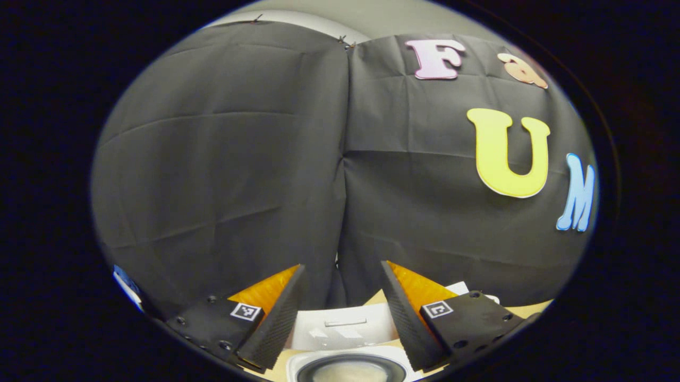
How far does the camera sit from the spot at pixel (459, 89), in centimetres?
Approx. 37.9 centimetres
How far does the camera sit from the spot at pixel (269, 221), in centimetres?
Approx. 57.3 centimetres
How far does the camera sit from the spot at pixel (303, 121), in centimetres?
Approx. 57.5 centimetres
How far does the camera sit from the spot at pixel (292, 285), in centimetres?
Approx. 10.3 centimetres
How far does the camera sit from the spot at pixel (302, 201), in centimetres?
Approx. 63.6 centimetres
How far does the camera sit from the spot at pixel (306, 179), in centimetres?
Approx. 63.0 centimetres
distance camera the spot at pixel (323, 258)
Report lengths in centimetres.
Approx. 74.3 centimetres
